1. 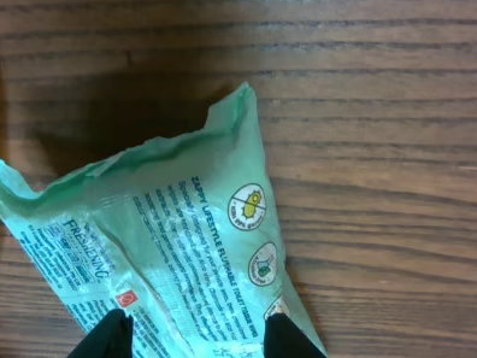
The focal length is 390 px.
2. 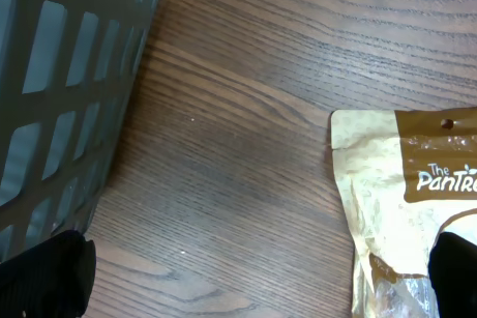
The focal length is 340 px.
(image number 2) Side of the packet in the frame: right.
